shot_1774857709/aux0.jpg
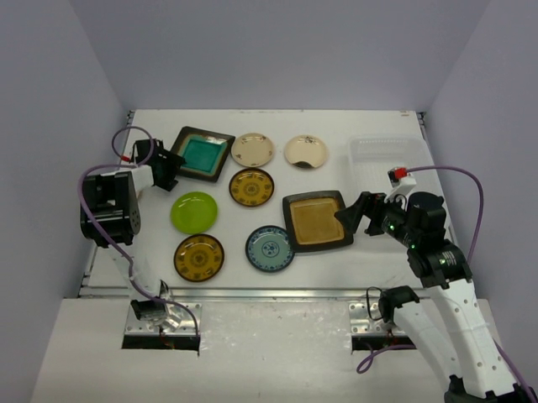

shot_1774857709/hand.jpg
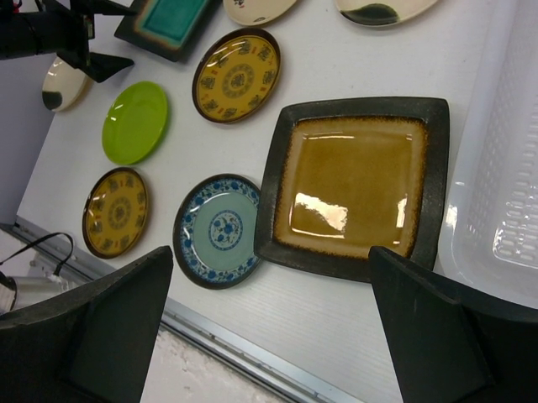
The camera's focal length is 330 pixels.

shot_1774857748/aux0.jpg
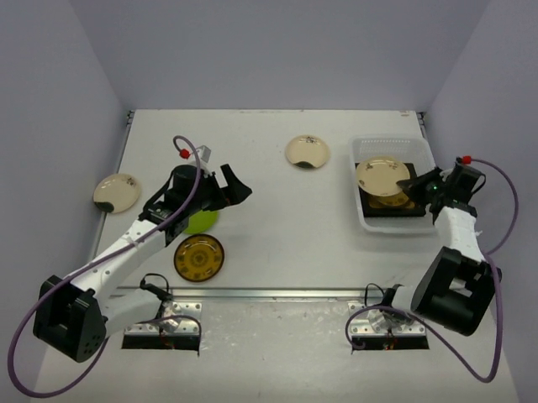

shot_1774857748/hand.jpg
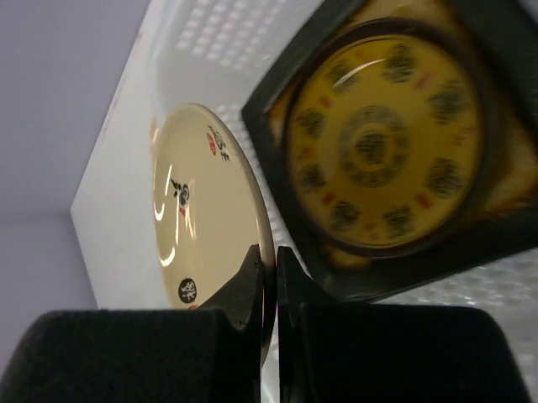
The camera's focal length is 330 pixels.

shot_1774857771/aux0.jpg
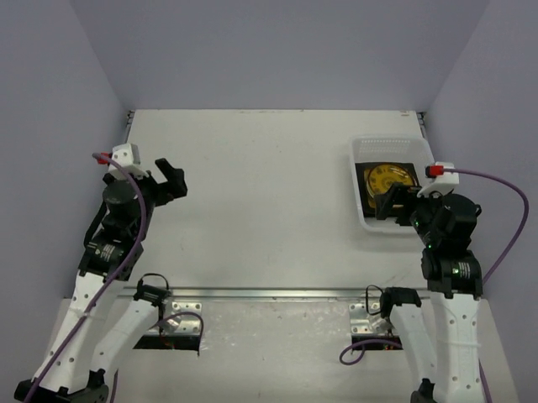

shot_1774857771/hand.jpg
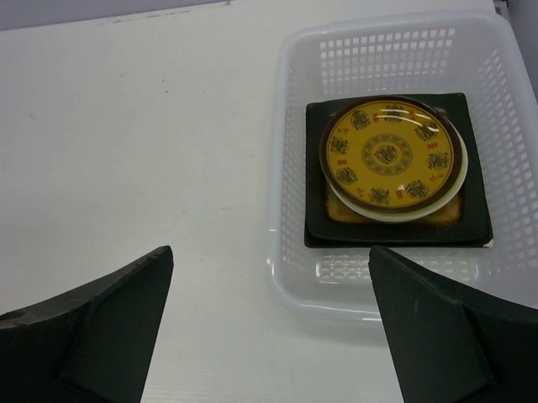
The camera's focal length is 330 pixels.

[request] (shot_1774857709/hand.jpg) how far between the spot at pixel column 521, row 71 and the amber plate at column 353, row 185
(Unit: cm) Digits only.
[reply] 18.8
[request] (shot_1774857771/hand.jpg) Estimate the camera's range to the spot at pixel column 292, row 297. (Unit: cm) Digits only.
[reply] 30.0
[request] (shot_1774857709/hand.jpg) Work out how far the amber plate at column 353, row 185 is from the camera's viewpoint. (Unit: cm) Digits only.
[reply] 36.5
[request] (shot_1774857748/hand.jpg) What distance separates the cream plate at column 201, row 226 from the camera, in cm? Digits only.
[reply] 19.4
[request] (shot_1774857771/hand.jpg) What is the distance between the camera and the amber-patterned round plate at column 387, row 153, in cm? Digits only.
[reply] 38.0
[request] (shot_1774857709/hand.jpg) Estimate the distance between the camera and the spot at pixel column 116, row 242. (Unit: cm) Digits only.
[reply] 51.9
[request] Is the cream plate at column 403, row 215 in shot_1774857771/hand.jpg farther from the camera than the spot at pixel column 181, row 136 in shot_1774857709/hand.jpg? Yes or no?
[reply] no
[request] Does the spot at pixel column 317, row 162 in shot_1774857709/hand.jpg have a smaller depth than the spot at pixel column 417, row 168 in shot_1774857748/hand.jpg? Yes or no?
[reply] no
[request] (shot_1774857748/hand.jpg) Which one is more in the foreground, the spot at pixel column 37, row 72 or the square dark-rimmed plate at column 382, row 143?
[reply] square dark-rimmed plate at column 382, row 143
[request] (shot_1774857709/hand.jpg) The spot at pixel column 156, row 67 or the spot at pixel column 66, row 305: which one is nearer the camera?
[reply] spot at pixel column 66, row 305
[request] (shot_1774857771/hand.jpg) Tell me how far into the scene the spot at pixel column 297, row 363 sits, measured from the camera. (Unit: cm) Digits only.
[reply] 37.3
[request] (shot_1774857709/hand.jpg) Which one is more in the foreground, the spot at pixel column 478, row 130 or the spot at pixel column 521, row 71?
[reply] spot at pixel column 478, row 130
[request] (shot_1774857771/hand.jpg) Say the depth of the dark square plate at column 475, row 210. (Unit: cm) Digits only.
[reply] 35.9
